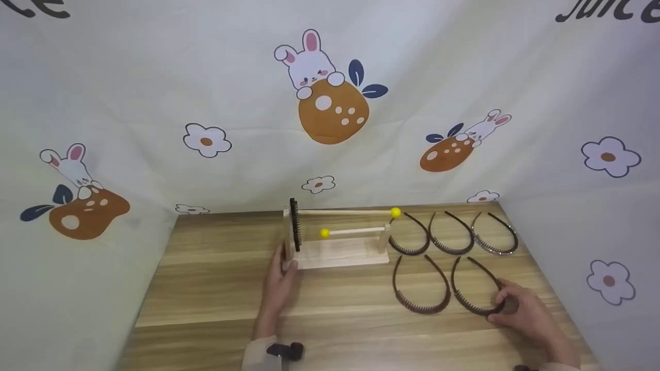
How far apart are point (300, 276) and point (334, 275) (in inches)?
3.45

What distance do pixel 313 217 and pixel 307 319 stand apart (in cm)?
29.1

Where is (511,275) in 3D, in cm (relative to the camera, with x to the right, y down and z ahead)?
(45.0, 23.3, 68.2)

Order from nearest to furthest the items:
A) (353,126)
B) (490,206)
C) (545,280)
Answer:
(353,126), (545,280), (490,206)

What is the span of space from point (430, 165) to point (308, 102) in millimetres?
362

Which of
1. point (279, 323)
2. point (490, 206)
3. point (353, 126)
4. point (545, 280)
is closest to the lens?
point (353, 126)

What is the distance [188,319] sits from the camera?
60.5cm

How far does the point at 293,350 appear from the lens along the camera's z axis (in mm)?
555

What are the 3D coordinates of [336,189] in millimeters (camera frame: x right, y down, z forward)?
(6, 16, 734)

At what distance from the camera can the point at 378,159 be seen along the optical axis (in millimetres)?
653

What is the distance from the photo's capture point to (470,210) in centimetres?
84.2

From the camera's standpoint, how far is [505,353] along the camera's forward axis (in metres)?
0.58

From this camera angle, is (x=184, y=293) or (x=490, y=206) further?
(x=490, y=206)

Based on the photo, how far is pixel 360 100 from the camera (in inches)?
18.28

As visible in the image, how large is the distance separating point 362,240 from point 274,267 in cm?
25.1

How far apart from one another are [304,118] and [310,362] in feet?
1.62

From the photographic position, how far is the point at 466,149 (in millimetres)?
651

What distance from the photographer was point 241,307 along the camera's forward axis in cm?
62.9

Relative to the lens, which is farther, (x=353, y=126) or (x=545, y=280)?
(x=545, y=280)

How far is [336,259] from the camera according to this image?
0.70 metres

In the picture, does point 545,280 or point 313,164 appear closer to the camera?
point 313,164

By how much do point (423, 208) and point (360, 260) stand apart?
281mm

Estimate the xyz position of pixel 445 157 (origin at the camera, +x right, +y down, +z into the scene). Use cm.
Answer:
(27.5, -6.5, 66.3)
